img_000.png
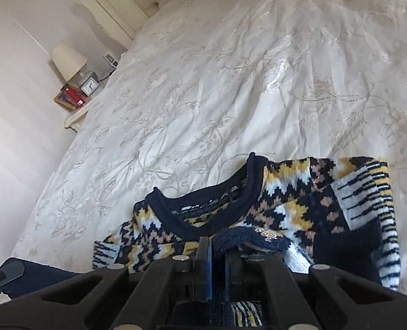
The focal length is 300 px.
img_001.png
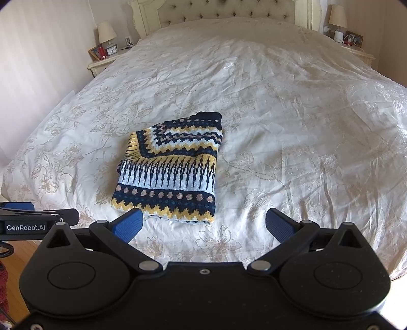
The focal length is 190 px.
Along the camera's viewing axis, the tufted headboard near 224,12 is 1330 millimeters out.
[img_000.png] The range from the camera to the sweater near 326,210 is 277 millimeters.
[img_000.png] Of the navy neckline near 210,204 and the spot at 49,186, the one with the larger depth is the spot at 49,186.
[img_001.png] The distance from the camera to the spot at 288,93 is 518 millimeters.
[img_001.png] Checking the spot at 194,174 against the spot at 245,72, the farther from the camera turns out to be the spot at 245,72.
